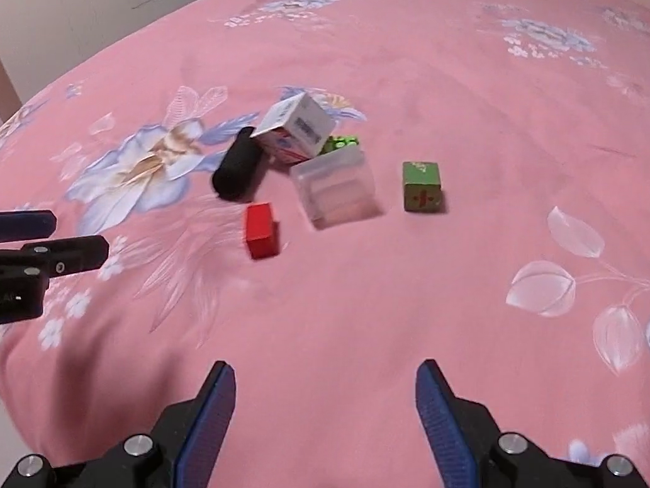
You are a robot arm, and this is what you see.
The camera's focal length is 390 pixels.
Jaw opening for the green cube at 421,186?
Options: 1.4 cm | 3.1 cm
3.1 cm
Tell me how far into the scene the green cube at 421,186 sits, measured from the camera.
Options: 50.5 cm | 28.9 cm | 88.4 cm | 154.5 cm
28.9 cm
